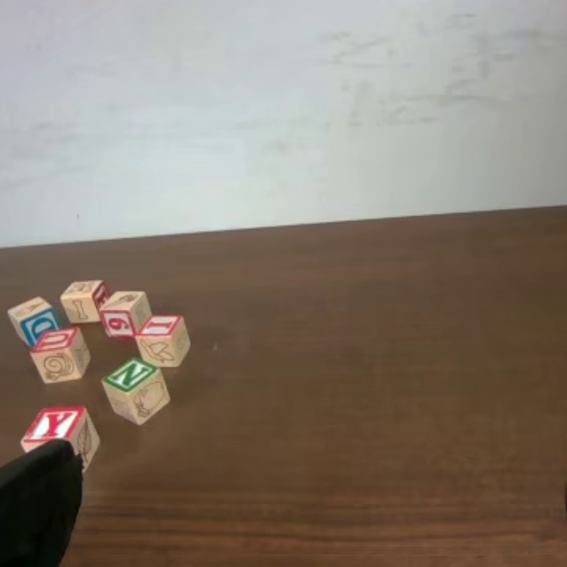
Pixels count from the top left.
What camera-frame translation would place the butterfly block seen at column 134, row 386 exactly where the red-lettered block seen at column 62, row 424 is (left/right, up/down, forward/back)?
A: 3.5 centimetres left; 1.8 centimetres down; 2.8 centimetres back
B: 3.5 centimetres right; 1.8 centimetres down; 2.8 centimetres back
A
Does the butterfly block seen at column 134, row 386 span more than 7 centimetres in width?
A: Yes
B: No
B
